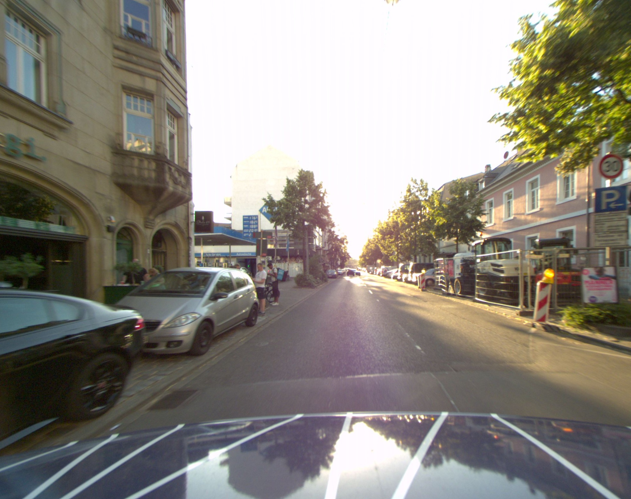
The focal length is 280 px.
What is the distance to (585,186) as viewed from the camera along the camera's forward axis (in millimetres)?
13347

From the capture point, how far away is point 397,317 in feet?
28.8

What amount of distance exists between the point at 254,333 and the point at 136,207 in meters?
6.35

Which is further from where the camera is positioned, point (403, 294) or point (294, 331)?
point (403, 294)

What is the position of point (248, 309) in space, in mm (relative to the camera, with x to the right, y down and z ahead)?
(-1651, 1563, 7382)

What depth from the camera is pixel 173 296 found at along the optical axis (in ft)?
22.2

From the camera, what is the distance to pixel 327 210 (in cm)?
2206

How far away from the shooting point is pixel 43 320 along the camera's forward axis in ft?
9.45

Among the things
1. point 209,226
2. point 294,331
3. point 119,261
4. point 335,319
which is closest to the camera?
point 294,331

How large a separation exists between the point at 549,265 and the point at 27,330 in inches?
431

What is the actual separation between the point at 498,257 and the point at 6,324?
447 inches

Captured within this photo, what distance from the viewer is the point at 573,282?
768cm

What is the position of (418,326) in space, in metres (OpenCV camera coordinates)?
(2.90, 2.14, 7.40)

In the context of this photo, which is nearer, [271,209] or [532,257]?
[532,257]

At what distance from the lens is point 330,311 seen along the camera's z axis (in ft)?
35.7

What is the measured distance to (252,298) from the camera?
25.6 feet

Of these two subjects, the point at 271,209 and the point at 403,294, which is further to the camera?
the point at 271,209

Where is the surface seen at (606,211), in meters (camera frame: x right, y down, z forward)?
(6.78, -0.89, 5.81)

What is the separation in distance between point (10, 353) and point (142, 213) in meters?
8.25

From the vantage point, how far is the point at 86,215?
868 centimetres

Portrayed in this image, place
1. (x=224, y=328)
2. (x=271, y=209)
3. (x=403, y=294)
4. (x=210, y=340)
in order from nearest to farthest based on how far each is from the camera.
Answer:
(x=210, y=340) < (x=224, y=328) < (x=403, y=294) < (x=271, y=209)

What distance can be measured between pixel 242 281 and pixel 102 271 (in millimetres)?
4436

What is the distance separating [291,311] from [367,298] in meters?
5.38
